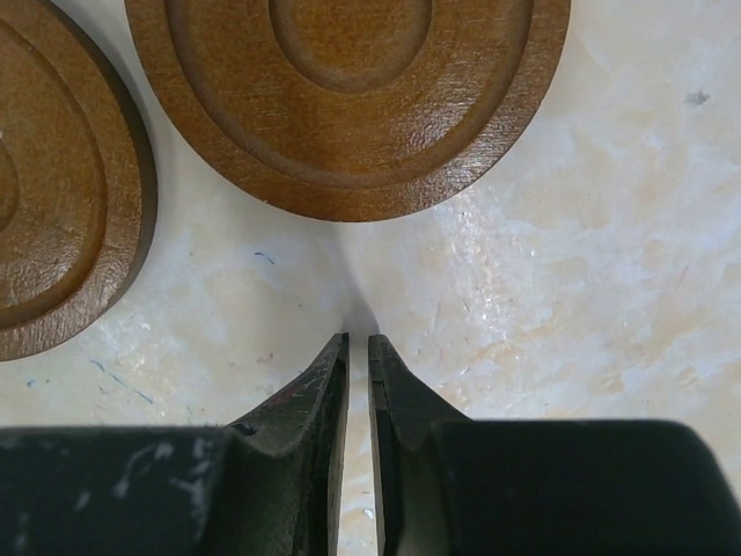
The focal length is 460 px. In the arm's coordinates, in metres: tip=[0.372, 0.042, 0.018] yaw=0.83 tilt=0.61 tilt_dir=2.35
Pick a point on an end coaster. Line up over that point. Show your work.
End coaster: pixel (349, 94)
Going straight down, the gripper lands at: (358, 341)
Error right in the image ≈ -0.003 m
Error up in the image ≈ 0.076 m
Image right, in the arm's axes = (cos(yaw), sin(yaw)) = (cos(0.83), sin(0.83)) = (0.675, 0.738)
Image up, in the arm's axes = (-sin(yaw), cos(yaw)) = (-0.738, 0.675)
Move = error right · image right + error up · image up = -0.003 · (0.675, 0.738) + 0.076 · (-0.738, 0.675) = (-0.058, 0.049) m
New position = tip + move = (0.372, 0.042) + (-0.058, 0.049) = (0.314, 0.091) m
Distance to move = √((-0.058)² + 0.049²) = 0.076 m
Already lined up (within 0.02 m)? 0.076 ≥ 0.02, so no
